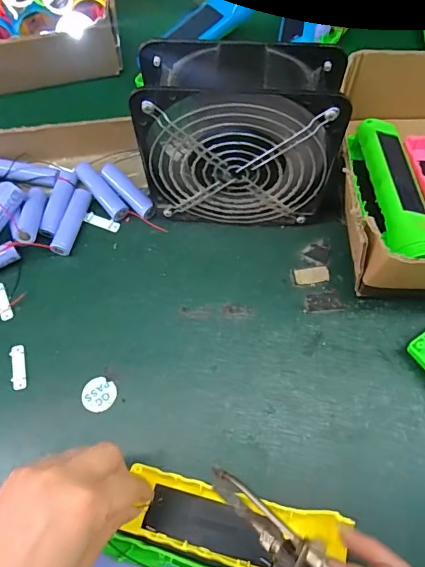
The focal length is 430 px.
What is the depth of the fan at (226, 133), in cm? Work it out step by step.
Edges: (129, 110), (351, 110)
True size ≈ 18.2 cm
Apparent size = 351 - 129 = 222 px
Depth = focal length * true size / apparent size = 430 * 18.2 / 222 = 35.3 cm
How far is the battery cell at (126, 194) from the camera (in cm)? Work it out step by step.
Edges: (103, 166), (152, 215)
True size ≈ 6.6 cm
Apparent size = sqrt((152 - 103)^2 + (215 - 166)^2) = 69 px
Depth = focal length * true size / apparent size = 430 * 6.6 / 69 = 41.1 cm
